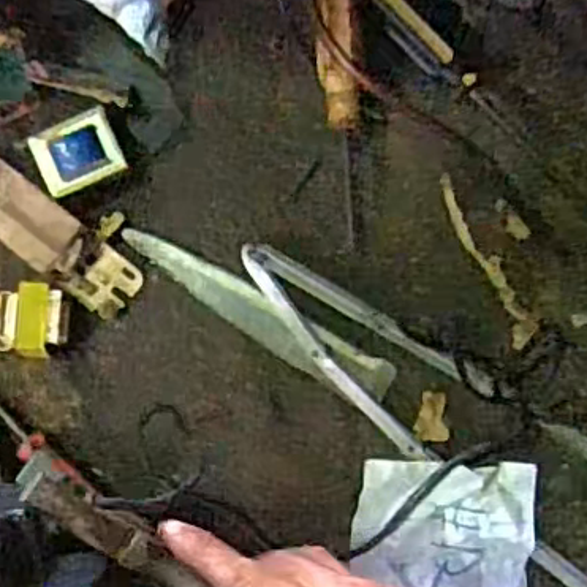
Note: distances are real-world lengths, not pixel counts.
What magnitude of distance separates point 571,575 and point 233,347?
25.4 centimetres

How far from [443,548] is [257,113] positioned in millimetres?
295

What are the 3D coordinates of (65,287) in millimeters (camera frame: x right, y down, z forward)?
(-143, -4, 556)

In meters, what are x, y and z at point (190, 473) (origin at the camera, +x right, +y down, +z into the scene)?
(-0.067, 0.117, 0.578)

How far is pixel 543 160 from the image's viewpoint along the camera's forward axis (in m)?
0.58

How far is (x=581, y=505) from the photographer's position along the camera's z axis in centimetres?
58.7

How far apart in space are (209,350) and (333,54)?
0.20m

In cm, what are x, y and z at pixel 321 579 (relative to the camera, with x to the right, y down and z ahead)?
(1.1, 11.1, 34.8)

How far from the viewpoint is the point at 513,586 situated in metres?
0.57

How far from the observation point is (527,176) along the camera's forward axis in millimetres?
579

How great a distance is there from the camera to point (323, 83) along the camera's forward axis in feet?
1.83

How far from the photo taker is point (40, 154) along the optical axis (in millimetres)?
543

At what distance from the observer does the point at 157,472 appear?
57.9 centimetres

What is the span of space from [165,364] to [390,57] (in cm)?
23.3

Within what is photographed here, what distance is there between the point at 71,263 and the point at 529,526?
1.055 ft

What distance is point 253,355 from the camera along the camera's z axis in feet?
1.89

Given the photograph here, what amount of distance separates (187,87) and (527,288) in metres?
0.24

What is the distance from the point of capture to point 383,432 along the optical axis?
1.867ft
